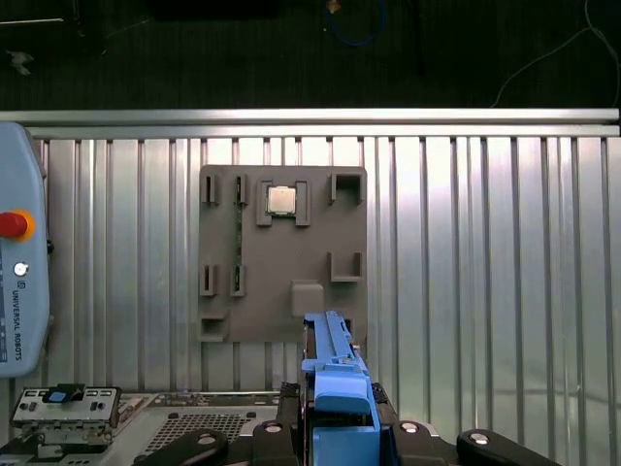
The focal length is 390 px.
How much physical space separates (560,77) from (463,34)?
1.219ft

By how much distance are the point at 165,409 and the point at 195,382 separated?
0.200ft

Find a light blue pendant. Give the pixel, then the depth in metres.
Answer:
[19, 282], 0.430 metres

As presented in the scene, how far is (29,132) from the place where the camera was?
455mm

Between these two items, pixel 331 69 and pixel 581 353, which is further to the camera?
pixel 331 69

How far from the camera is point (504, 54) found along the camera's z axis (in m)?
1.316

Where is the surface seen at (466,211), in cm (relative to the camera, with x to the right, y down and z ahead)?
(19.8, -3.3, 48.6)

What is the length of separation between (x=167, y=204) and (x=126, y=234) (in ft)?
0.207

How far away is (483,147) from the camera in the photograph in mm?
491

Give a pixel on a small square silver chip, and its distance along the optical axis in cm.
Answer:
(282, 199), 46.0 cm

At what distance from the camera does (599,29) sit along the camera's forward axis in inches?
52.62

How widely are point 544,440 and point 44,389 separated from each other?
1.873 feet

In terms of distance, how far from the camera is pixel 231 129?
0.481 meters

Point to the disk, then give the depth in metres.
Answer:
(335, 389), 0.121 metres

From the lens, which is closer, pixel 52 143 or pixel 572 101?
pixel 52 143

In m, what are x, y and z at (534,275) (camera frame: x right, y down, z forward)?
(0.285, 0.048, 0.486)

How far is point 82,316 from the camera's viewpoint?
1.549ft

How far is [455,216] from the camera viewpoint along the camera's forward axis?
0.486 metres

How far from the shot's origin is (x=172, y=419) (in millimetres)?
390

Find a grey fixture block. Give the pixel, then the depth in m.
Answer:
[282,252], 0.470 m

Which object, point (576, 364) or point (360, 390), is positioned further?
point (576, 364)
